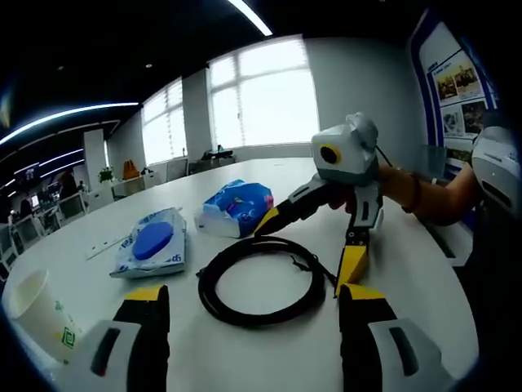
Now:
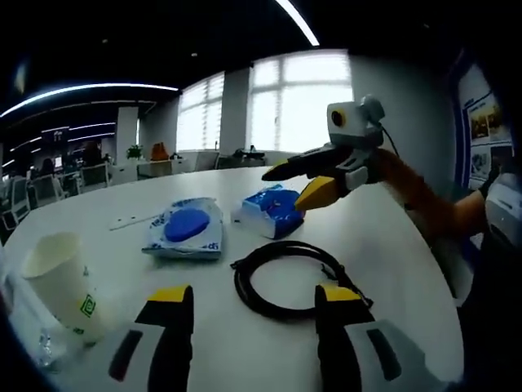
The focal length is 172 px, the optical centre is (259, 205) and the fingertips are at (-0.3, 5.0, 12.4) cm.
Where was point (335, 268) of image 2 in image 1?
[307, 258]
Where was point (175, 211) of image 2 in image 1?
[142, 228]
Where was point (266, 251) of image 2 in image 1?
[229, 253]
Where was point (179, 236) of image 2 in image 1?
[145, 253]
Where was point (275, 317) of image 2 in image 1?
[244, 325]
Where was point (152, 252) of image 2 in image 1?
[120, 275]
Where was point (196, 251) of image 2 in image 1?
[159, 266]
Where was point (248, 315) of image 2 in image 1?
[216, 325]
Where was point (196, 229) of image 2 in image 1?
[160, 243]
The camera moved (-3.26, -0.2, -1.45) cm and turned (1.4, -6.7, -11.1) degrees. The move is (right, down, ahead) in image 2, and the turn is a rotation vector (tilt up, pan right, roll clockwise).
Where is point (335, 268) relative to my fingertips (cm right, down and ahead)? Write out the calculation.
In image 1: (307, 258)
Lens distortion: too large to triangulate
Depth by eye ≈ 18.4 cm
Right of the camera ≈ 9.2 cm
Down from the camera ≈ 7.6 cm
From the fingertips = (right, down, depth) − fingertips = (9.2, 7.6, 18.4) − (-0.3, 5.0, 12.4) = (9.5, 2.6, 6.0) cm
If I closed now, would that point be between the fingertips? no
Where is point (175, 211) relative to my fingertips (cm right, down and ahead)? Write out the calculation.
In image 1: (142, 228)
Lens distortion: too large to triangulate
Depth by eye ≈ 31.4 cm
Right of the camera ≈ -16.7 cm
Down from the camera ≈ 1.1 cm
From the fingertips = (right, down, depth) − fingertips = (-16.7, 1.1, 31.4) − (-0.3, 5.0, 12.4) = (-16.4, -3.9, 19.0) cm
If I closed now, would that point be between the fingertips? no
